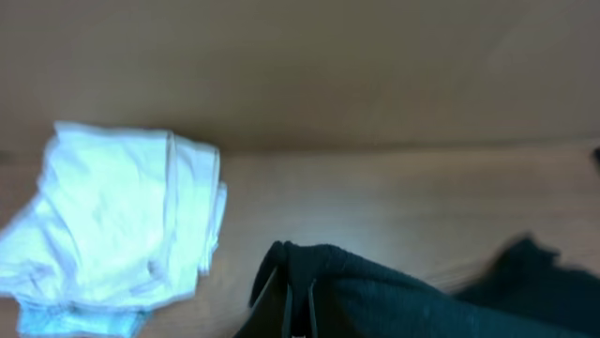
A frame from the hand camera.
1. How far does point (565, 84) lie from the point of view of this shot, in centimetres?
54.2 cm.
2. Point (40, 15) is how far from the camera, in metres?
0.321 m.
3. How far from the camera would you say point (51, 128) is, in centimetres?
50.5 cm.
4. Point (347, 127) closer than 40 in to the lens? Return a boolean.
True
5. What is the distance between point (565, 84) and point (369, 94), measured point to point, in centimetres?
36.5 cm.
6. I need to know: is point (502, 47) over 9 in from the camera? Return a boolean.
True
